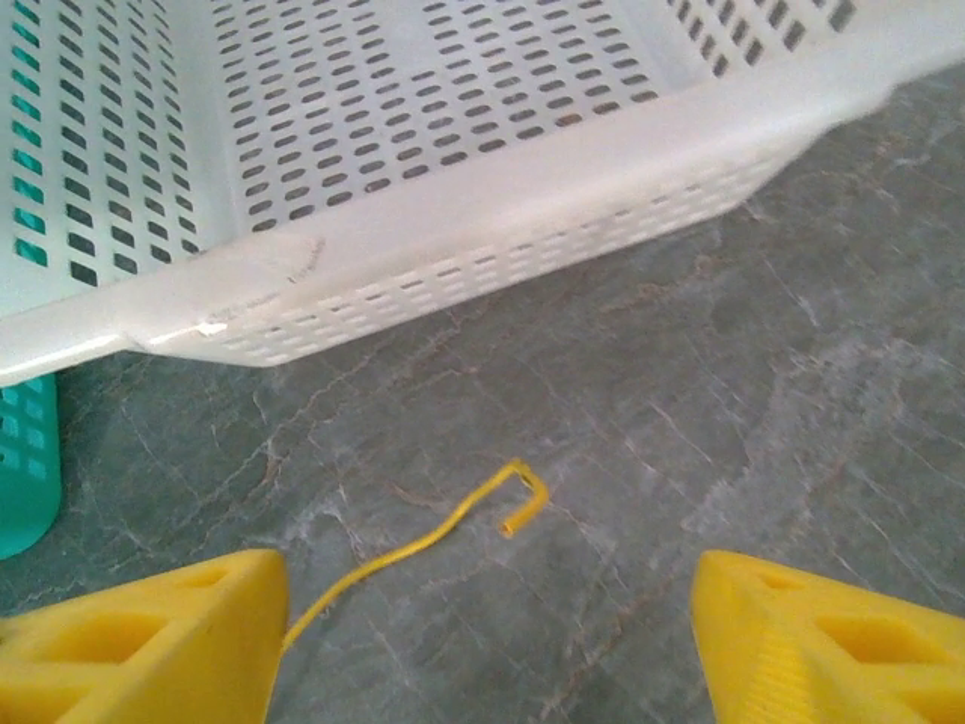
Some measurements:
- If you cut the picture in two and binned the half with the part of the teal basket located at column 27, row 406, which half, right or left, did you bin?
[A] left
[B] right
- [A] left
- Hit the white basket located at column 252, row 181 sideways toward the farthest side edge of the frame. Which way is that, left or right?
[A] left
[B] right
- [B] right
